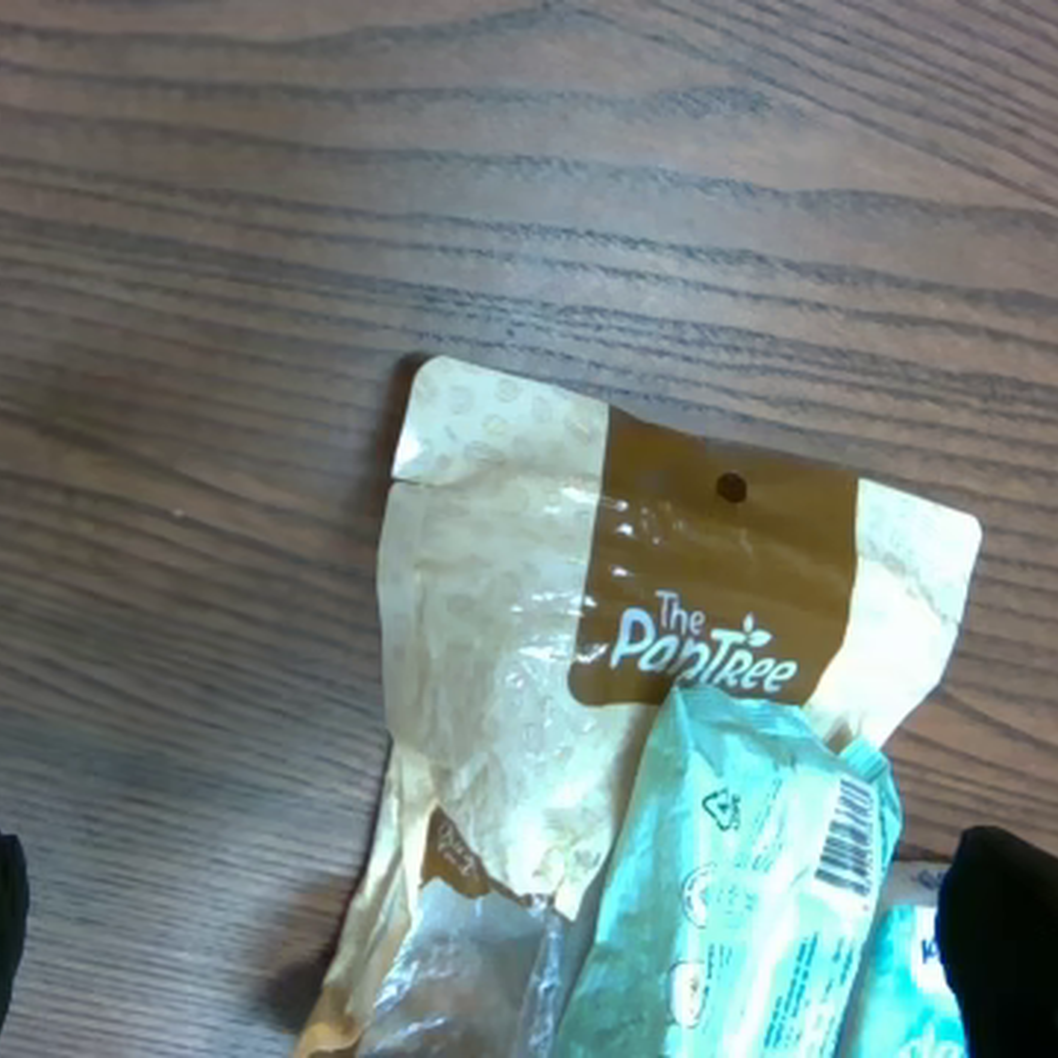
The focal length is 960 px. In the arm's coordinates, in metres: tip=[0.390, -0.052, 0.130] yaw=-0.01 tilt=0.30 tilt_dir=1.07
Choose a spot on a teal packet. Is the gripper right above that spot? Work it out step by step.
Teal packet: pixel (759, 836)
Spot straight below the gripper: (394, 597)
Error right in the image ≈ 0.075 m
Error up in the image ≈ -0.049 m
Image right, in the arm's axes = (cos(yaw), sin(yaw)) = (cos(-0.01), sin(-0.01)) = (1.000, -0.010)
Image up, in the arm's axes = (-sin(yaw), cos(yaw)) = (0.010, 1.000)
Move = error right × image right + error up × image up = 0.075 × (1.000, -0.010) + (-0.049) × (0.010, 1.000) = (0.075, -0.050) m
New position = tip + move = (0.390, -0.052) + (0.075, -0.050) = (0.465, -0.102) m
Length of the move = √(0.075² + (-0.050)²) = 0.090 m
Lined up (within 0.02 m)? 0.090 ≥ 0.02, so no
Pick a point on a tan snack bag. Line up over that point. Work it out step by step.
Tan snack bag: pixel (624, 556)
Spot straight below the gripper: (394, 597)
Error right in the image ≈ 0.048 m
Error up in the image ≈ 0.008 m
Image right, in the arm's axes = (cos(yaw), sin(yaw)) = (cos(-0.01), sin(-0.01)) = (1.000, -0.010)
Image up, in the arm's axes = (-sin(yaw), cos(yaw)) = (0.010, 1.000)
Move = error right × image right + error up × image up = 0.048 × (1.000, -0.010) + 0.008 × (0.010, 1.000) = (0.048, 0.008) m
New position = tip + move = (0.390, -0.052) + (0.048, 0.008) = (0.438, -0.044) m
Length of the move = √(0.048² + 0.008²) = 0.049 m
Lined up already (within 0.02 m)? 0.049 ≥ 0.02, so no
